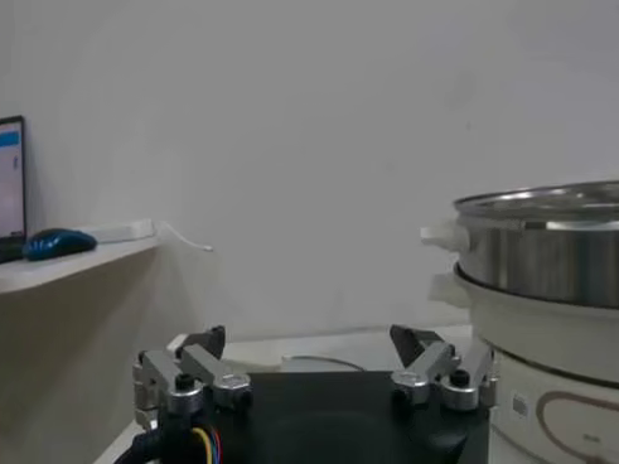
In camera coordinates, the spot at (42, 101) has a depth of 27.1 inches.
The camera is separated from the spot at (538, 296) by 12.0 inches.
The depth of the spot at (183, 150) is 27.1 inches.
The spot at (197, 20) sits 26.0 inches from the camera.
Measured point to point, the spot at (574, 145) and the spot at (538, 296) are 18.1 inches apart.
Between the spot at (523, 330) and the spot at (35, 105), the one lying at greater depth is the spot at (35, 105).
